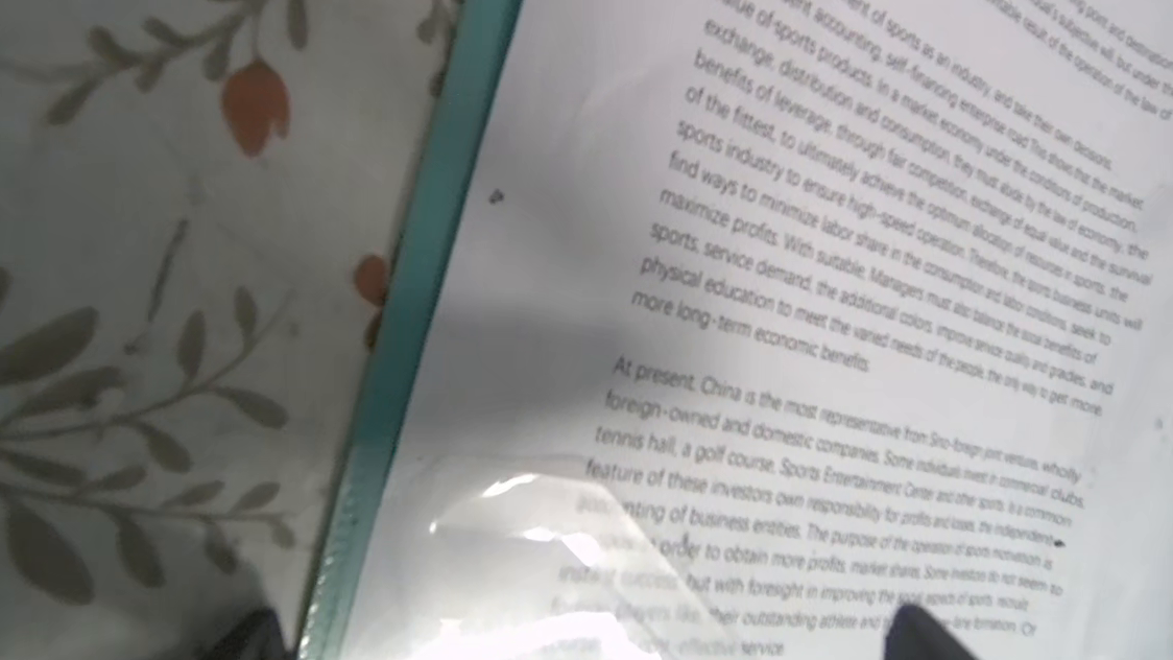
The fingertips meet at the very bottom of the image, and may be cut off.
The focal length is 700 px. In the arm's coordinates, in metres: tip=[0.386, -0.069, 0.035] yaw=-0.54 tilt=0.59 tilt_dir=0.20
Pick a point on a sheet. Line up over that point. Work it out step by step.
Sheet: pixel (857, 309)
Where the gripper would land: (518, 576)
Offset right in the picture: about 0.071 m
Offset up in the picture: about 0.035 m
Picture right, in the arm's axes = (cos(yaw), sin(yaw)) = (cos(-0.54), sin(-0.54)) = (0.858, -0.514)
Picture up, in the arm's axes = (-sin(yaw), cos(yaw)) = (0.514, 0.858)
Move = offset right * picture right + offset up * picture up = 0.071 * (0.858, -0.514) + 0.035 * (0.514, 0.858) = (0.079, -0.006) m
New position = tip + move = (0.386, -0.069) + (0.079, -0.006) = (0.465, -0.075) m
Distance to move = sqrt(0.079^2 + (-0.006)^2) = 0.079 m
Already lined up (within 0.02 m)? 0.079 >= 0.02, so no
